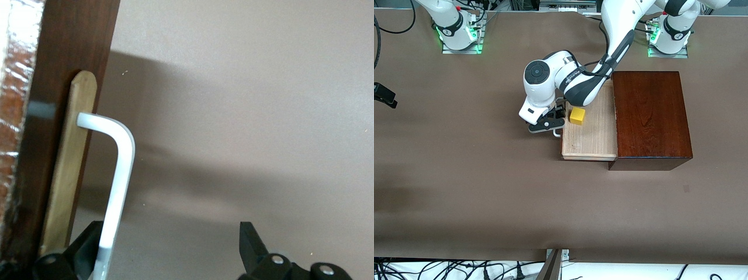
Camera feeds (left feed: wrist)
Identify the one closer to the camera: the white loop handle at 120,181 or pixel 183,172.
the white loop handle at 120,181
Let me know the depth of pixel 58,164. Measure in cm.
11.5 cm
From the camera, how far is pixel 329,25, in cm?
24.4 cm
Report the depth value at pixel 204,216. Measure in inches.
10.5 in
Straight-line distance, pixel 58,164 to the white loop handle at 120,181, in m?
0.032 m
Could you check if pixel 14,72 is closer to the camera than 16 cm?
yep
